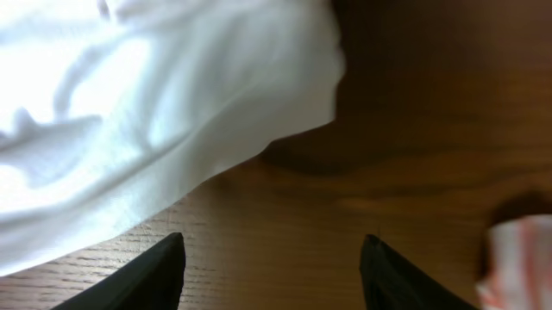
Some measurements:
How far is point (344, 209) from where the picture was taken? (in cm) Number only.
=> 16.2
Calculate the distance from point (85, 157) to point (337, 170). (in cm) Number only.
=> 12.6
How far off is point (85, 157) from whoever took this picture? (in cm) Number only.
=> 12.8
